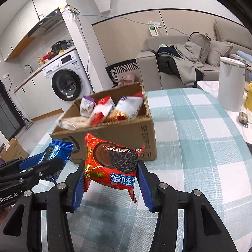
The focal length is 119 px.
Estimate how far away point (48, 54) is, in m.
1.586
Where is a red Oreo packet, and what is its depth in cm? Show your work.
Position in the image: (112, 164)
Edge pixels: (84, 161), (136, 173)
Size in the image = sqrt((136 - 84)^2 + (173 - 161)^2) = 53 px
Real size ≈ 5.0 cm
Depth = focal length * real size / size in the image = 119 * 5.0 / 53 = 11.2 cm
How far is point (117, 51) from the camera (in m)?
1.634
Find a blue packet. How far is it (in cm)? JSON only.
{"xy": [57, 150], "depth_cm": 16.5}
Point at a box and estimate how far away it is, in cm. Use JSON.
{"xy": [125, 133], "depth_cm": 19.9}
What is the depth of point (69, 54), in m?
1.274
